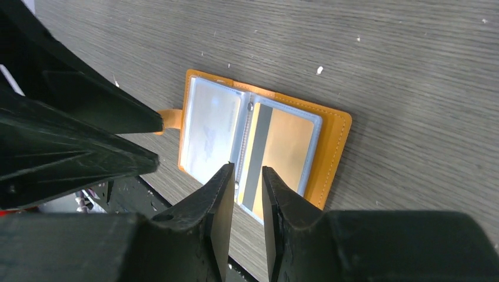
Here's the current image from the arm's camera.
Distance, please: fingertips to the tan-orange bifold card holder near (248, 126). around 5.6 centimeters
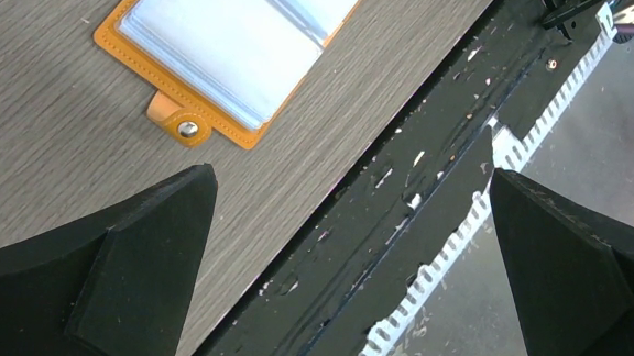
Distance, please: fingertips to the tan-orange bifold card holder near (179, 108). around 14.8 centimeters
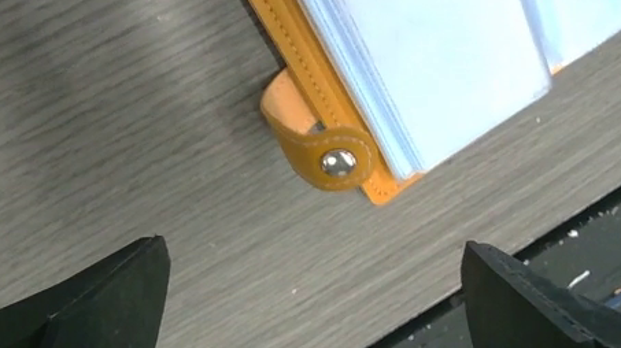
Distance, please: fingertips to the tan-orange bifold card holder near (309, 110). around 5.5 centimeters
